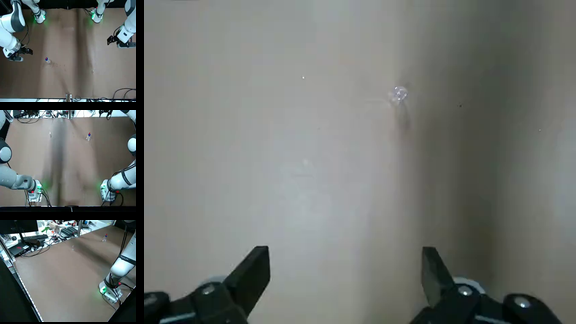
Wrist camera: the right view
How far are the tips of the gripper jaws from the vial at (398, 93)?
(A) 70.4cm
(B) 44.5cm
B
